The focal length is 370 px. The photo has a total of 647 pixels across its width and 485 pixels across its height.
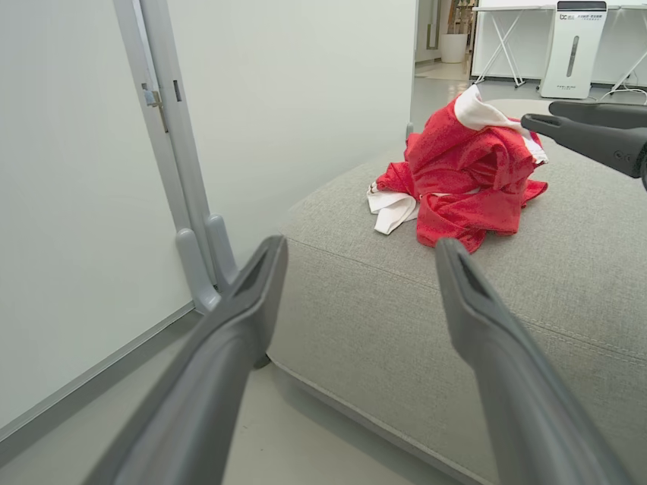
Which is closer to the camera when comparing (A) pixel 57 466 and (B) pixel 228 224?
(A) pixel 57 466

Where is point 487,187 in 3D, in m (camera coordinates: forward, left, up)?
(0.371, -0.169, 0.057)

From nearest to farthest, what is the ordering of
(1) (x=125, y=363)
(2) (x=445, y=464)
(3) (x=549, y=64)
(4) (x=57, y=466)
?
1. (2) (x=445, y=464)
2. (4) (x=57, y=466)
3. (1) (x=125, y=363)
4. (3) (x=549, y=64)

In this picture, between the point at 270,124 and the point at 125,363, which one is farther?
the point at 270,124

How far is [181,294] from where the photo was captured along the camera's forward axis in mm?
736

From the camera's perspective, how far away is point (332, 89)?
92.5 cm

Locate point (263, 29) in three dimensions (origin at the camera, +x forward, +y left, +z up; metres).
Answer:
(0.708, 0.115, 0.408)

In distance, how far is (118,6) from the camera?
51.3cm

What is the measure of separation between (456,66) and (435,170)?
436.6 cm

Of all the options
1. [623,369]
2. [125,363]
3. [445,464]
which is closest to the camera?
[623,369]

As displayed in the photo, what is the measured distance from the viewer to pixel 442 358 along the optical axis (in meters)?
0.36

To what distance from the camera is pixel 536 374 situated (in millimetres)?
66

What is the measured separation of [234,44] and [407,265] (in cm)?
53.2

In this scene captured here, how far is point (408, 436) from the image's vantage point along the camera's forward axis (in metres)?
0.44

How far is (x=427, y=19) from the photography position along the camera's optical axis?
12.537ft

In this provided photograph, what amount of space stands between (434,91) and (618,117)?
3204mm

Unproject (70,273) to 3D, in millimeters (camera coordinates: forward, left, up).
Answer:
(562, 367, -45)

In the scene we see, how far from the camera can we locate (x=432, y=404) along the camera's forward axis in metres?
0.39

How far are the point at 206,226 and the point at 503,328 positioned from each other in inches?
27.62

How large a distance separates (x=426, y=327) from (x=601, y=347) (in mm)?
149

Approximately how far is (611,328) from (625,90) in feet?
9.68

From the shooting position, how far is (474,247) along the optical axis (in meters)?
0.38

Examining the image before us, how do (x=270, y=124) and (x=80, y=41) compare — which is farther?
(x=270, y=124)
